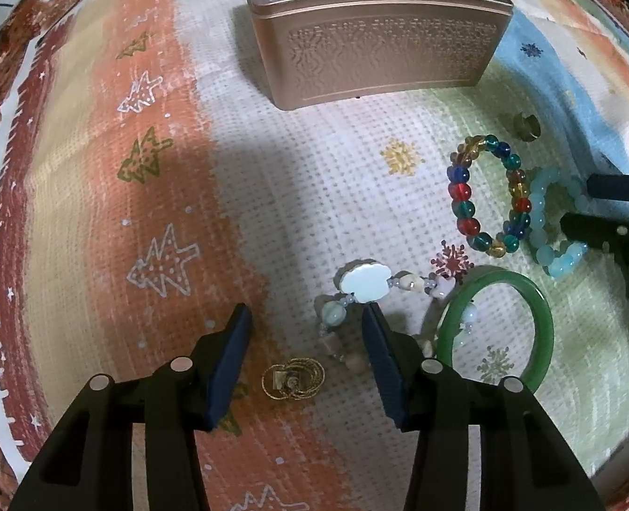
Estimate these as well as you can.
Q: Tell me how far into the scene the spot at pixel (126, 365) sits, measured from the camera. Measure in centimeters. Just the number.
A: 11.8
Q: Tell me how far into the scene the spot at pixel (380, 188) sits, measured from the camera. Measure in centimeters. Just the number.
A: 13.6
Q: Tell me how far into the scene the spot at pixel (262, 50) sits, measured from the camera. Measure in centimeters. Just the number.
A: 10.8
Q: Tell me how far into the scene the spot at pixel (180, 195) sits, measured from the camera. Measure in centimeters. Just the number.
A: 13.8
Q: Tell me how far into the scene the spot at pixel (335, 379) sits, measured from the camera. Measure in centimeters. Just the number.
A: 11.7
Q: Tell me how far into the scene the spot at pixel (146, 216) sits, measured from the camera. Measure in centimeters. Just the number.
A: 13.7
